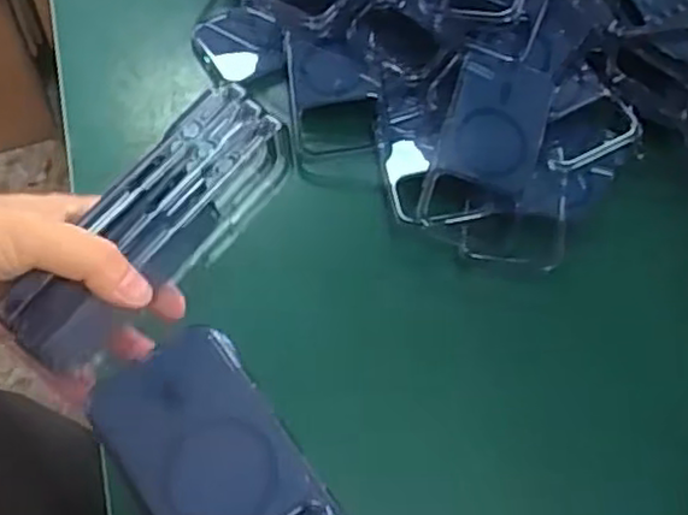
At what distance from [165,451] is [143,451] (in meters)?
0.01

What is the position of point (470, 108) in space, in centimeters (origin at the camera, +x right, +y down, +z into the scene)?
(9.8, -11.5, 62.4)

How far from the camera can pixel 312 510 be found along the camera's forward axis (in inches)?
14.52

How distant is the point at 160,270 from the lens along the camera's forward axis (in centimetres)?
41.2

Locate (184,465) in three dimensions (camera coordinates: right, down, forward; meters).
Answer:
(-0.074, 0.097, 0.375)

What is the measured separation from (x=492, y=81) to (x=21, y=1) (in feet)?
2.82

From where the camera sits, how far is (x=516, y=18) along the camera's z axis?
0.60 m

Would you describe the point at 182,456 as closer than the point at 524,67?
Yes

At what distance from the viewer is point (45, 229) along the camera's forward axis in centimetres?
32.4

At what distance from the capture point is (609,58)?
62.9 centimetres

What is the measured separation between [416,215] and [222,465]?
0.27 m

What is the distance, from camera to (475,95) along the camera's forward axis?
62.2 centimetres

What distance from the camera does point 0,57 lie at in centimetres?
123.5

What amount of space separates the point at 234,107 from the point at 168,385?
13.7 cm

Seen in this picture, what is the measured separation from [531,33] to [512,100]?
0.05 m

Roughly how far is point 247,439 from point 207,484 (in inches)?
1.06

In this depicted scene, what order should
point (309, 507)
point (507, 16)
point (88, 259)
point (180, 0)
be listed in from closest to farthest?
point (88, 259) → point (309, 507) → point (507, 16) → point (180, 0)

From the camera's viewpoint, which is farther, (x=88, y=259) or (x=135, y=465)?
(x=135, y=465)

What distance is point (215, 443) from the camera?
38.0cm

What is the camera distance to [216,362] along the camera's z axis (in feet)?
1.30

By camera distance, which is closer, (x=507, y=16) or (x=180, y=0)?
(x=507, y=16)

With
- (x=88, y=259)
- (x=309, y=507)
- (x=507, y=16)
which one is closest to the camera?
(x=88, y=259)

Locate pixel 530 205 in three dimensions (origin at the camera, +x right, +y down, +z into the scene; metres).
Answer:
(0.141, -0.040, 0.614)
